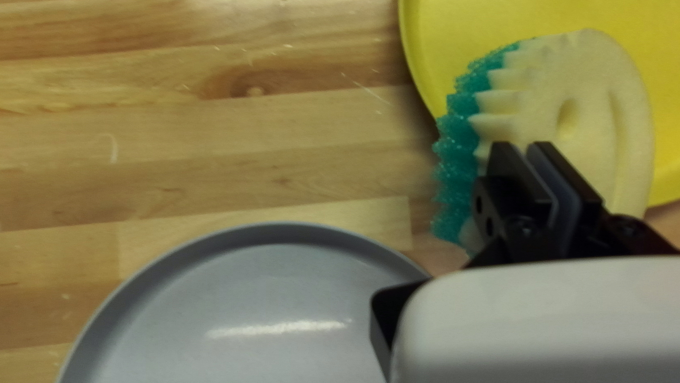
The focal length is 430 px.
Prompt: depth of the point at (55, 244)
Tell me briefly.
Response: Measured from the camera, the point at (55, 244) is 26.2 cm away.

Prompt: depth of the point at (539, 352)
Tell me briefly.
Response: Measured from the camera, the point at (539, 352) is 6.4 cm away.

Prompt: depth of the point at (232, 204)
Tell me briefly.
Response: Measured from the camera, the point at (232, 204) is 26.4 cm away.

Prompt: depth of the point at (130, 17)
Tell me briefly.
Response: Measured from the camera, the point at (130, 17) is 26.4 cm away.

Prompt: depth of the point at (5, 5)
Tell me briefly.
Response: Measured from the camera, the point at (5, 5) is 26.3 cm away.

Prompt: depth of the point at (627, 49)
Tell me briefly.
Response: Measured from the camera, the point at (627, 49) is 26.4 cm away.

